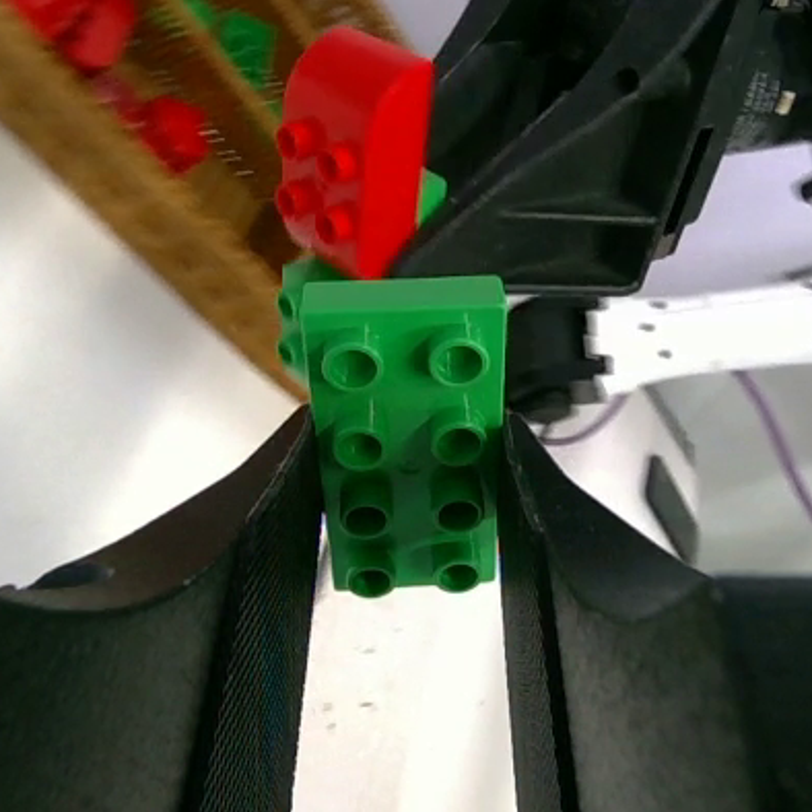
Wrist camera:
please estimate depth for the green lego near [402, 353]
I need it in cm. 12.3
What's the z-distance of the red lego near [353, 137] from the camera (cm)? 18.4
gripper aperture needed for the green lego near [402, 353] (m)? 0.029
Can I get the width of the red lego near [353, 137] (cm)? 3.7
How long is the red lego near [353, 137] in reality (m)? 0.056
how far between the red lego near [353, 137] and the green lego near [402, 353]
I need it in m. 0.078
